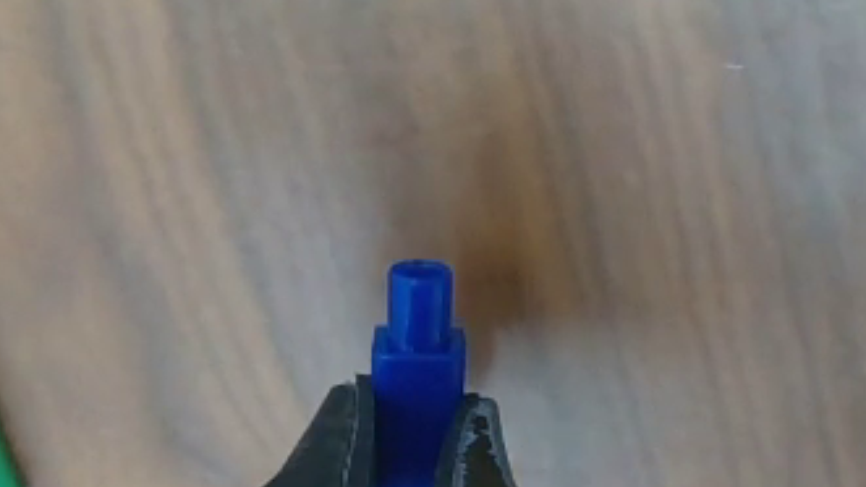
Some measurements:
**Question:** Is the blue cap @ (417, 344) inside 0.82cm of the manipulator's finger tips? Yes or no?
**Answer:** no

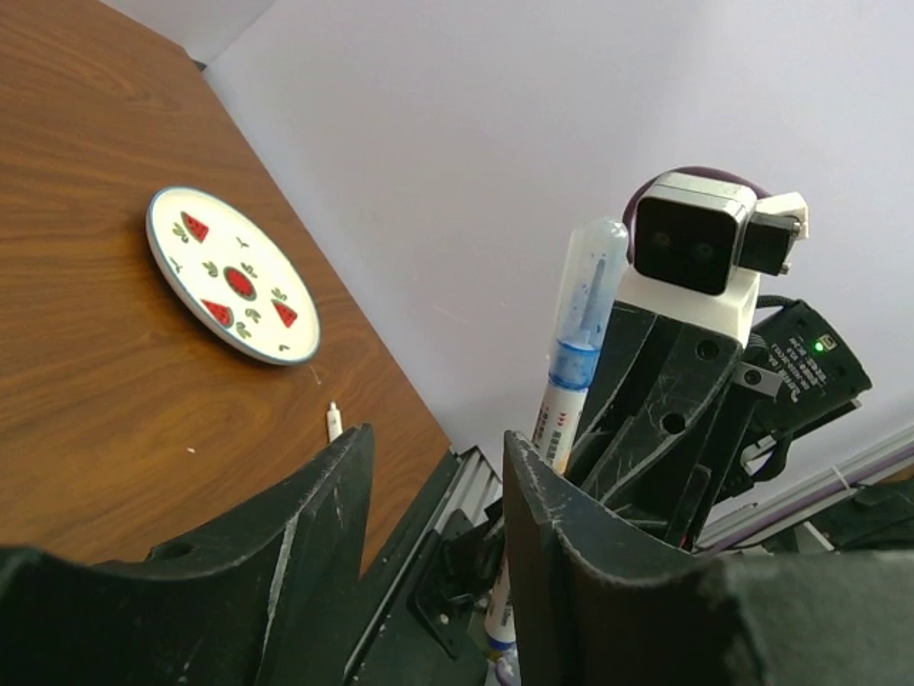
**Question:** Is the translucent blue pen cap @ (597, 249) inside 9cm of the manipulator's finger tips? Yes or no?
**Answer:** yes

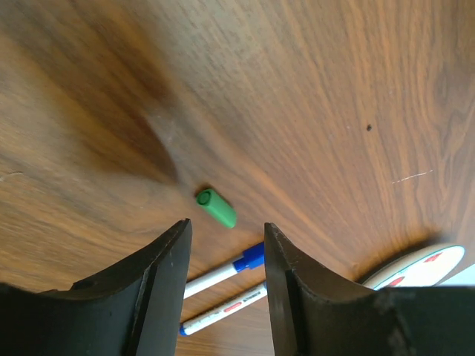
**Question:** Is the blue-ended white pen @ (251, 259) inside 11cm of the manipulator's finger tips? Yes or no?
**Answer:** yes

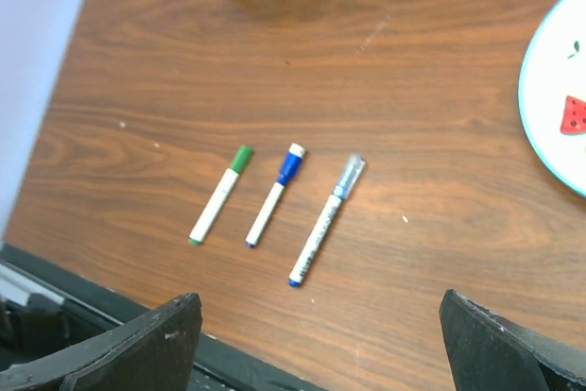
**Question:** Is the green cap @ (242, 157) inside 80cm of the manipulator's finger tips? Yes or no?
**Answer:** yes

